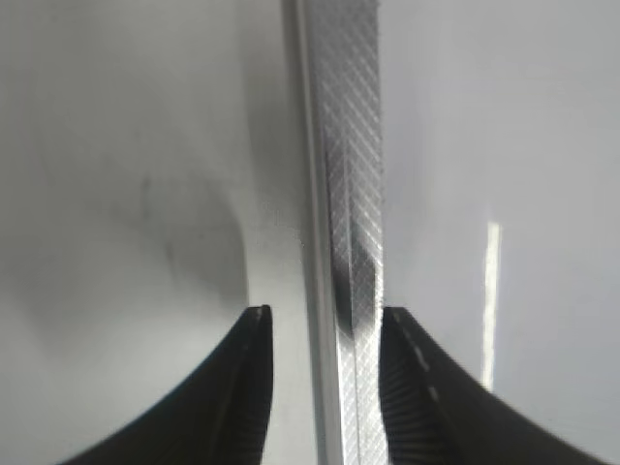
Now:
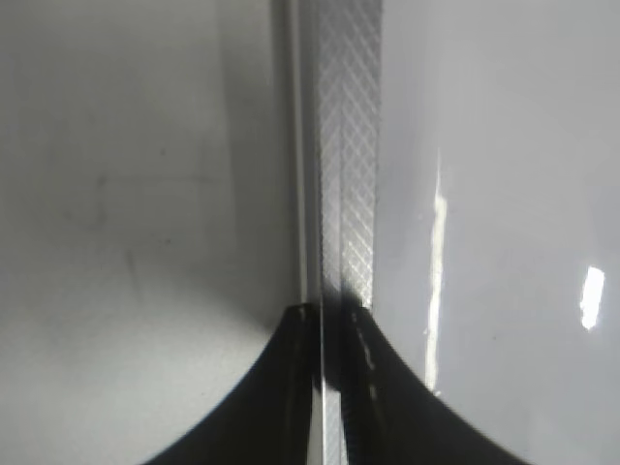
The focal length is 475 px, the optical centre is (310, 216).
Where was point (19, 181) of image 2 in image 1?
[80, 185]
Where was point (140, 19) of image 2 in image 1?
[181, 49]
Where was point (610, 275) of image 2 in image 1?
out of view
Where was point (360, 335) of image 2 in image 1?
on the gripper
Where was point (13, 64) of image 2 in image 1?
[77, 87]
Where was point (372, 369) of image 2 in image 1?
on the gripper
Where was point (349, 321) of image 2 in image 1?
on the gripper
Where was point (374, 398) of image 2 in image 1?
on the gripper
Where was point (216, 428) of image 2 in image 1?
on the gripper
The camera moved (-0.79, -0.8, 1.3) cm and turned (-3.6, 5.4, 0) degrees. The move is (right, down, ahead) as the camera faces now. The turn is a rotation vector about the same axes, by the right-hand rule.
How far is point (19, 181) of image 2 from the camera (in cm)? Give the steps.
Same point in image 1: (80, 185)
Lens distortion: small
Without the rotation = (80, 185) rotated by (3.6, -5.4, 0) degrees = (20, 152)
Shift in y = 152 − 181 = -29 px
Pixels from centre = 152 − 216 = -64 px
Depth = (focal length × move down − pixels from centre × move ahead) ÷ shift = (475 × (-0.8) − (-64) × 1.3) ÷ (-29) = (-380 − (-83.2)) ÷ (-29) = -296.8 ÷ (-29) = 10.2 cm
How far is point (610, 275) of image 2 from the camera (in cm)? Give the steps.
Same point in image 1: out of view, so can't triangulate
Estimated depth ≈ 14.7 cm
